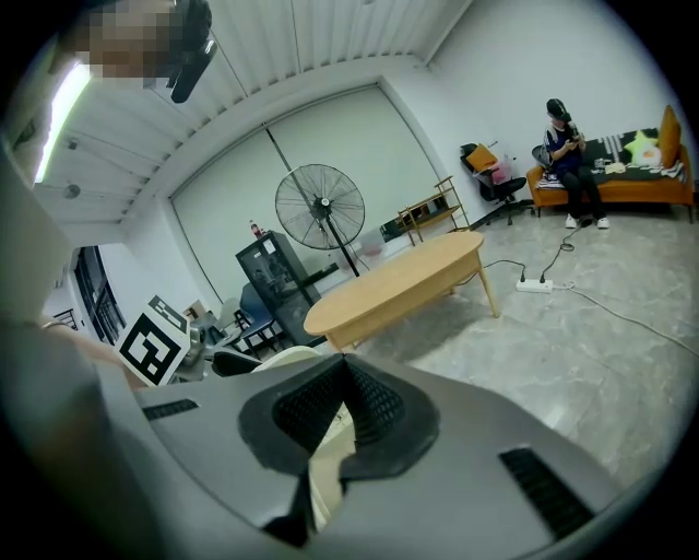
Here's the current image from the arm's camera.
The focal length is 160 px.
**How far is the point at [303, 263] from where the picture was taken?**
That's 78.6in.

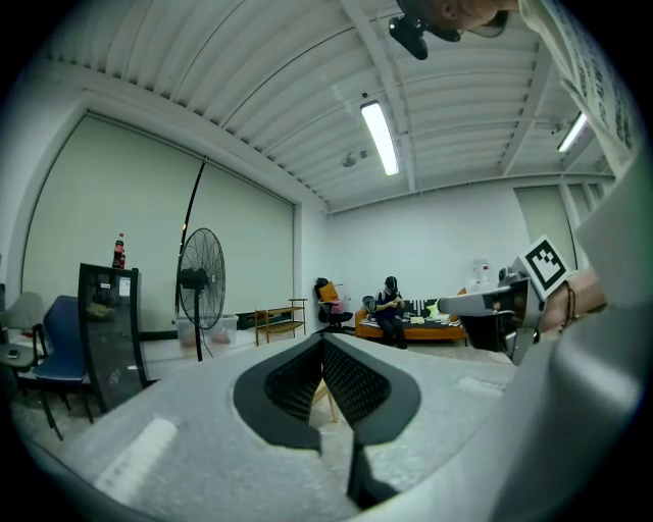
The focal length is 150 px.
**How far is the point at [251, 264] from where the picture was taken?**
That's 79.9in.

